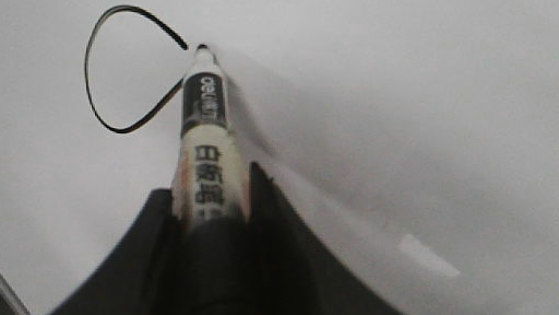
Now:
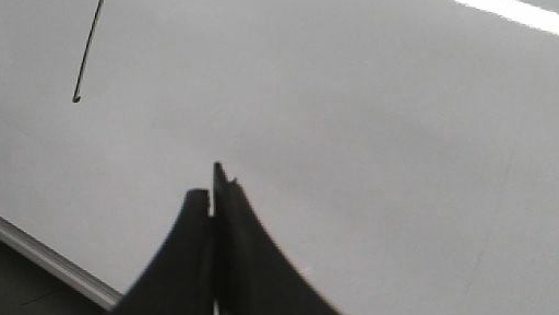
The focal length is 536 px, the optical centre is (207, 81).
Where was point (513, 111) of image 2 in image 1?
out of view
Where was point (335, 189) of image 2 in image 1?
out of view
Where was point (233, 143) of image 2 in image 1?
out of view
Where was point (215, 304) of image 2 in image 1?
on the gripper
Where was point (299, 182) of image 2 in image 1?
out of view
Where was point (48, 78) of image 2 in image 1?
[95, 246]
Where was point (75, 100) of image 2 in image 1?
hidden
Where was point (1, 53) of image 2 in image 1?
[45, 190]
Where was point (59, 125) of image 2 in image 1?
hidden
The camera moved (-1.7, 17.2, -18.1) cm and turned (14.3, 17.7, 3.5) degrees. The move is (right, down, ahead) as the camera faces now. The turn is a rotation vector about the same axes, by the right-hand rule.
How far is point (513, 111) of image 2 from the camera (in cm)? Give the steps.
Same point in image 1: out of view, so can't triangulate
Depth ≈ 29.2 cm
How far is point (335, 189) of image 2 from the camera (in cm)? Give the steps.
Same point in image 1: out of view, so can't triangulate
Depth ≈ 33.5 cm
